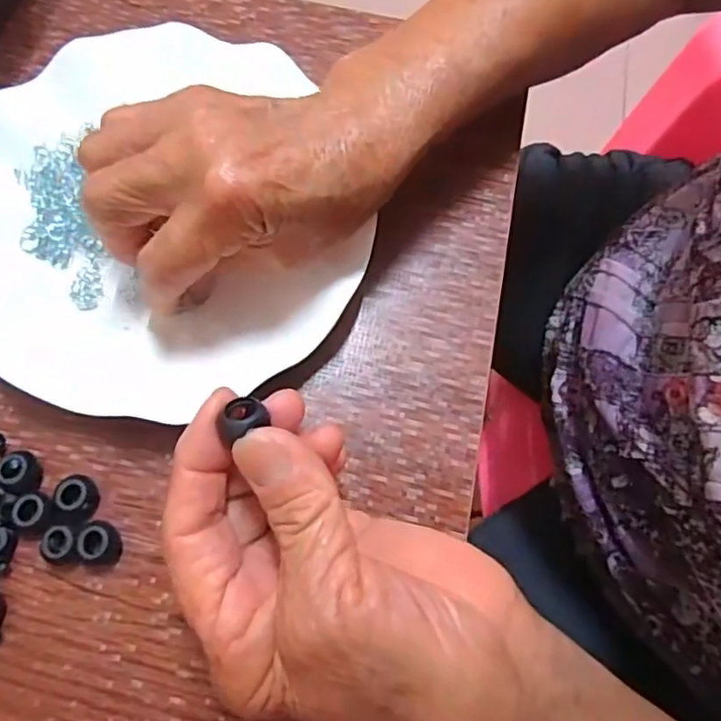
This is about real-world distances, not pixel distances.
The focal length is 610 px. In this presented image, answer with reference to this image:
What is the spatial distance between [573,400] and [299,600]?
218 millimetres

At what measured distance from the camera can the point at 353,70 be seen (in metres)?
0.23

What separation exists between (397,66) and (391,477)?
6.38 inches

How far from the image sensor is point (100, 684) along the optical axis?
227mm

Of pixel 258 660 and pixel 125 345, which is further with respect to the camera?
pixel 125 345

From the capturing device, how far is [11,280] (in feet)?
0.83

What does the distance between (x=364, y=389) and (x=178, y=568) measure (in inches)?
36.57

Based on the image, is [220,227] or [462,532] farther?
[462,532]

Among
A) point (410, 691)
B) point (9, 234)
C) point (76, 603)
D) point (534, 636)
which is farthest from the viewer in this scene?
point (9, 234)

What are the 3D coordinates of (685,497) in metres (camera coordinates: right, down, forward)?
(0.135, 0.056, 0.271)

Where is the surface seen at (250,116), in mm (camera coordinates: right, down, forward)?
(-39, -86, 207)

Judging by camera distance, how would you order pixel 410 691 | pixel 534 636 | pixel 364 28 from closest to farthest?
pixel 410 691
pixel 534 636
pixel 364 28

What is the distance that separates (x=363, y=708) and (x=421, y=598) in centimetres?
3.0

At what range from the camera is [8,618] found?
22.8 cm

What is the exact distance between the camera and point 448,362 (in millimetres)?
1067

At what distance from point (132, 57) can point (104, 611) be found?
24.6cm

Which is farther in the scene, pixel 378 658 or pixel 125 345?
pixel 125 345

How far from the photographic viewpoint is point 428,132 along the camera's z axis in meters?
0.23

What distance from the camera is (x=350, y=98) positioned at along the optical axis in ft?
0.73

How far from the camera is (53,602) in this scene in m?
0.23

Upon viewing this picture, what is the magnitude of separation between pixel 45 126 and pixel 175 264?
0.13 metres

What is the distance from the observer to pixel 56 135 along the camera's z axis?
26.9 centimetres

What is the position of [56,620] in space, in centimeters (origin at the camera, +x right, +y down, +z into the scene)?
(-11.3, 9.5, 23.0)
